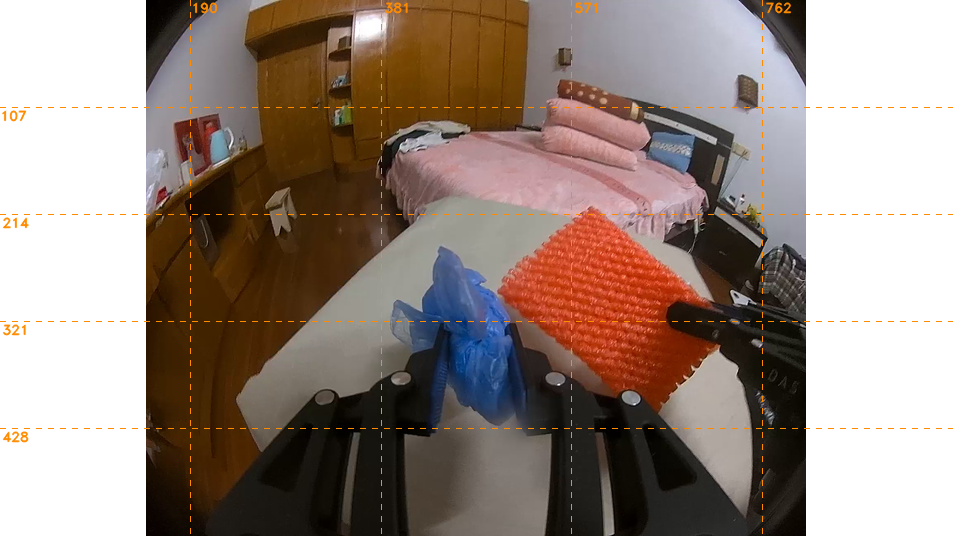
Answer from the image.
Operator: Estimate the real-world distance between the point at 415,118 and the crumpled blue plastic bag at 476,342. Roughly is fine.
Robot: 316 cm
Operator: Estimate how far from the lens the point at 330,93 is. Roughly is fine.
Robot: 204 cm
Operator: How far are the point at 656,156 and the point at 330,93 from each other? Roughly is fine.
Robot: 339 cm
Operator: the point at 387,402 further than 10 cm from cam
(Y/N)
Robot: N
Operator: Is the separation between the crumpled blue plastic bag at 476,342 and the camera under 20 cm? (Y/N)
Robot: Y
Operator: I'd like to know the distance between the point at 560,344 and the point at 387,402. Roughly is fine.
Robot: 11 cm
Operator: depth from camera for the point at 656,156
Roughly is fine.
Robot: 147 cm
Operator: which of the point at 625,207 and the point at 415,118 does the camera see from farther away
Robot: the point at 415,118
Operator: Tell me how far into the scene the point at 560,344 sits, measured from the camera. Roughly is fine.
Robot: 15 cm
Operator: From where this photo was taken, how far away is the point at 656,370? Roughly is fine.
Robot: 12 cm
